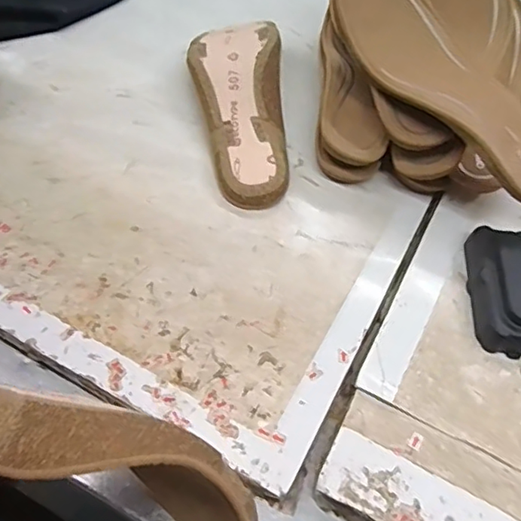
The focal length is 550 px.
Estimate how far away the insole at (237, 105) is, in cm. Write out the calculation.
Opposite edges: (237, 26), (247, 210)
Physical size ≈ 16.9 cm
Size in the image = √((247 − 237)² + (210 − 26)²) = 184 px
Depth = focal length × physical size ÷ size in the image = 550 × 16.9 ÷ 184 = 50.5 cm
